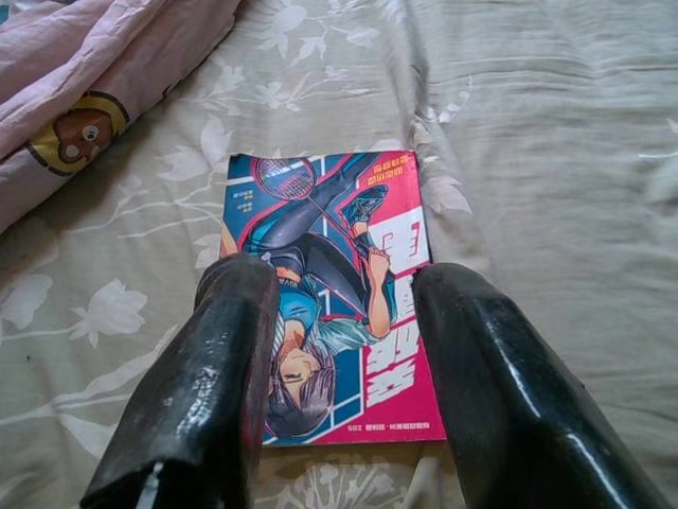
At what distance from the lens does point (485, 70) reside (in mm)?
338

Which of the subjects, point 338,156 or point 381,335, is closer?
point 381,335

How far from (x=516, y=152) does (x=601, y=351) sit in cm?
14.3

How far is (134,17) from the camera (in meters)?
0.292

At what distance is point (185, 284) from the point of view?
25.9cm

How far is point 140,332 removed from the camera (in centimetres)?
24.9

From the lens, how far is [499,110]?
1.047 ft

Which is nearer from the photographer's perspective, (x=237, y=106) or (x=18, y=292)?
(x=18, y=292)

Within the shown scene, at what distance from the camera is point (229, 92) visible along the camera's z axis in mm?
329

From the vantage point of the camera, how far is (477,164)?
0.297 m

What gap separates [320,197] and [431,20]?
0.203 meters

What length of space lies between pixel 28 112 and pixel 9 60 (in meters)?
0.054

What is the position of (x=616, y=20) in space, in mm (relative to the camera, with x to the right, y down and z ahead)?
(235, -194, 359)

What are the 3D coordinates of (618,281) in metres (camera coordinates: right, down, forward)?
(0.170, 0.019, 0.258)

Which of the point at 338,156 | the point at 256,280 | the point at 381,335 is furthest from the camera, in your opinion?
the point at 338,156

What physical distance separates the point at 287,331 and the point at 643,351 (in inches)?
7.94

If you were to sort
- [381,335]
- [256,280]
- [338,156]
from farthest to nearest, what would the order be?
[338,156] → [381,335] → [256,280]

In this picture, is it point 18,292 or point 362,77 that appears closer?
point 18,292

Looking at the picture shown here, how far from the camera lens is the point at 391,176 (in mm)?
284

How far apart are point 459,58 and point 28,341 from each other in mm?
362

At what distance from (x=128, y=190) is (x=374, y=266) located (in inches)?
6.96

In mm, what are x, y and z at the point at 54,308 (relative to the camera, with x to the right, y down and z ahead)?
(-172, 35, 257)

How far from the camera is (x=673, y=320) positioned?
0.246 meters
